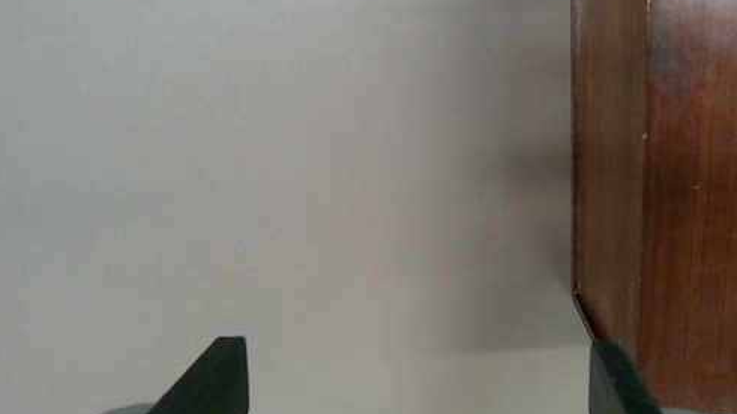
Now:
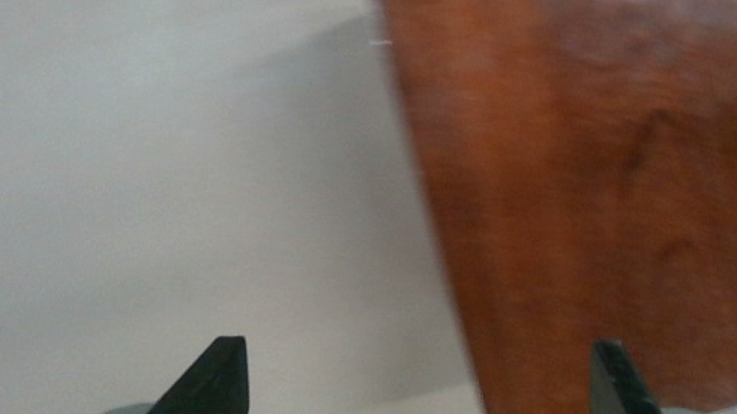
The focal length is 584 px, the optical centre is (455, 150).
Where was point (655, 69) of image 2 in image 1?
out of view
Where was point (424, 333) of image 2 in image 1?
[524, 294]
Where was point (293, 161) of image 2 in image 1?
[446, 106]
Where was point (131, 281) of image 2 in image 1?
[263, 190]
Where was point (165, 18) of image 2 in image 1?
out of view
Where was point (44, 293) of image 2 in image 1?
[178, 184]
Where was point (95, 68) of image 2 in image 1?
out of view
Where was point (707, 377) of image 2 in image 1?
out of view
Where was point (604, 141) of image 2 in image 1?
out of view
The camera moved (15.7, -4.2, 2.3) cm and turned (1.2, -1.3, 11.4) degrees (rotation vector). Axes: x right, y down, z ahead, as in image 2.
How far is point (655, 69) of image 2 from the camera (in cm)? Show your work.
In image 1: out of view, so can't triangulate
Depth ~ 36.0 cm
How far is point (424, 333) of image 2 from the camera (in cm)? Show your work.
In image 1: (524, 294)
Lens distortion: small
Corrected for the turn = (524, 294) rotated by (-1.2, 1.3, -11.4) degrees = (566, 290)
Parallax in x = 566 - 424 = 142 px
Pixels from centre = 566 - 455 = 111 px
Depth = (focal length * move right - pixels from centre * move ahead) / parallax = (584 * 15.7 - 111 * 2.3) / 142 = (9168.8 - 255.3) / 142 = 8913.5 / 142 = 62.8 cm
